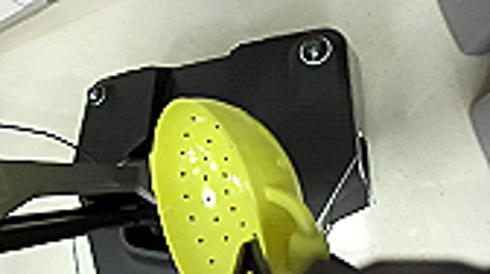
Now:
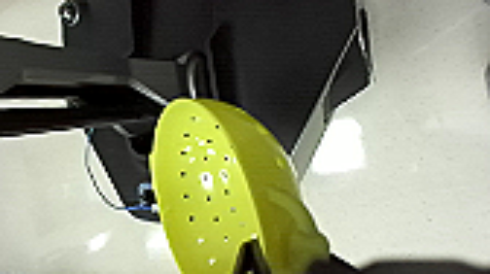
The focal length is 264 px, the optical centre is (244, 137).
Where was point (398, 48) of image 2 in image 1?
[397, 163]
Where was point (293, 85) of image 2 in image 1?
hidden
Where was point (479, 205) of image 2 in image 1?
out of view
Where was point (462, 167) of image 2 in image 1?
out of view
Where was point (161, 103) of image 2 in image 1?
hidden
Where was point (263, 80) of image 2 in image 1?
hidden
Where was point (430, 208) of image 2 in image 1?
out of view
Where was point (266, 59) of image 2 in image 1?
hidden
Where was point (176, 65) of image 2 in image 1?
hidden
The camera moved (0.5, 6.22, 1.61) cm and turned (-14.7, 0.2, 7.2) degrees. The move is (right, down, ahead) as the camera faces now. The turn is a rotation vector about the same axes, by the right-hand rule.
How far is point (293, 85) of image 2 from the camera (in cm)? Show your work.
In image 1: hidden, so can't triangulate
Depth by eye: about 40.2 cm
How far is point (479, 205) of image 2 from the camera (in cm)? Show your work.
In image 1: out of view, so can't triangulate
Depth by eye: about 61.1 cm
